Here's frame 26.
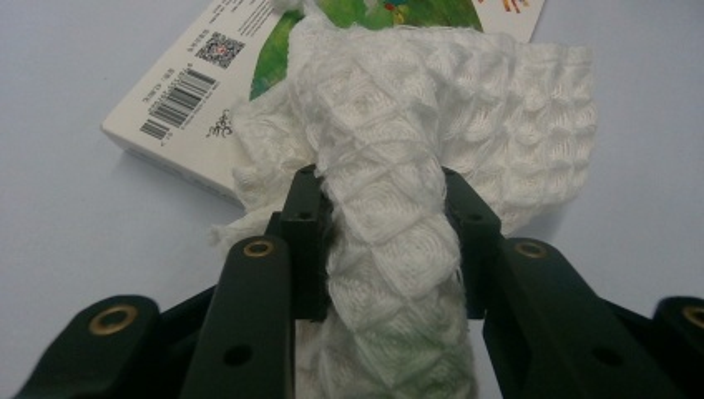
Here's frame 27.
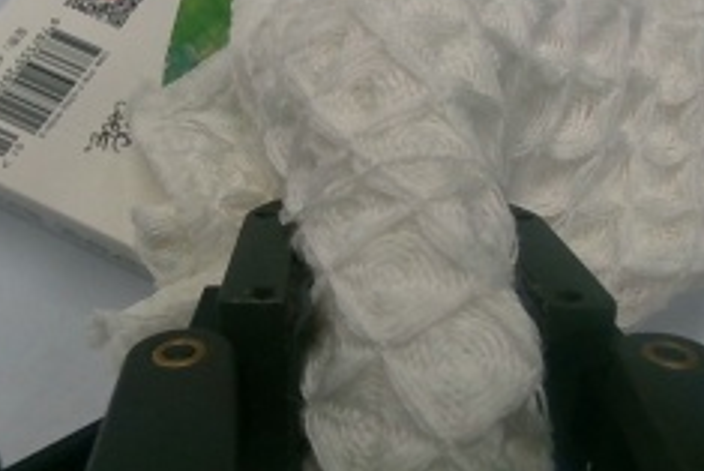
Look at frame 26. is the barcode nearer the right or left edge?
Left.
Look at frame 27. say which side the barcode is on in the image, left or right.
Left.
